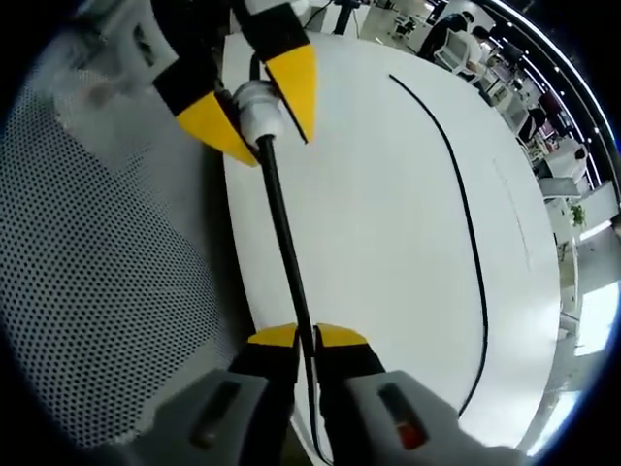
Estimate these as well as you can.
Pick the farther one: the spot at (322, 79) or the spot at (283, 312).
the spot at (322, 79)
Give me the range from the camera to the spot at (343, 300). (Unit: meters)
0.179 metres
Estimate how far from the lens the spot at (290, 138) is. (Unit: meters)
0.216 metres
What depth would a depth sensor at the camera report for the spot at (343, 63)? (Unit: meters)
0.297 metres
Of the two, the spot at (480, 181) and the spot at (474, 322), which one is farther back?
the spot at (480, 181)
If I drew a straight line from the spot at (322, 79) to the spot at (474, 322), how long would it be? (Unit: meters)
0.441 metres
